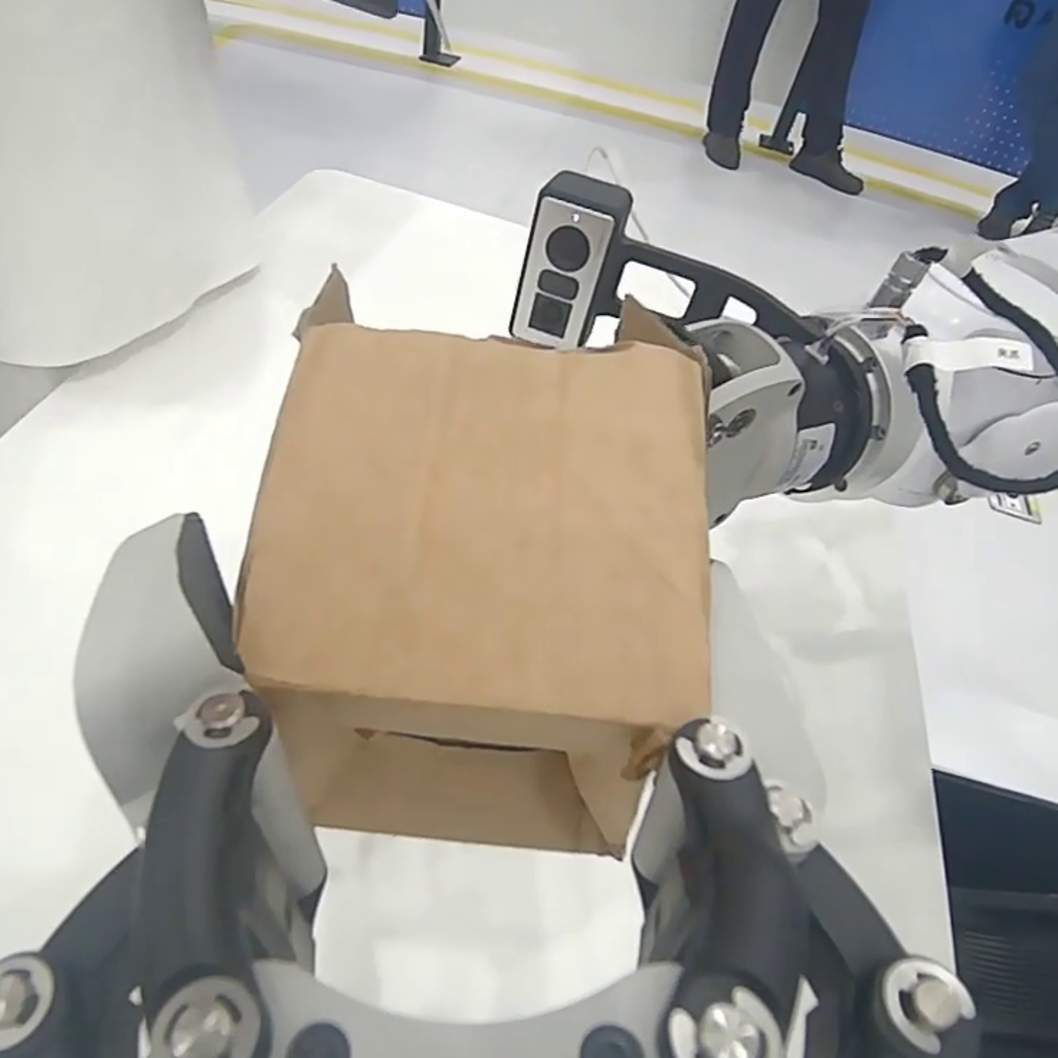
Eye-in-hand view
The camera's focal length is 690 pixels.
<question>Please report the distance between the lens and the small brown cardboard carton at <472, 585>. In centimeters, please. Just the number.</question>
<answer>11</answer>
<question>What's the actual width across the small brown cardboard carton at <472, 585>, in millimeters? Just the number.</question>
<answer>72</answer>
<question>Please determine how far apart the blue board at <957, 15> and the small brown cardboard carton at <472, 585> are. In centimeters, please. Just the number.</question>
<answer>335</answer>
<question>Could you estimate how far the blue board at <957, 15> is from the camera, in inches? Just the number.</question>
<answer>88</answer>
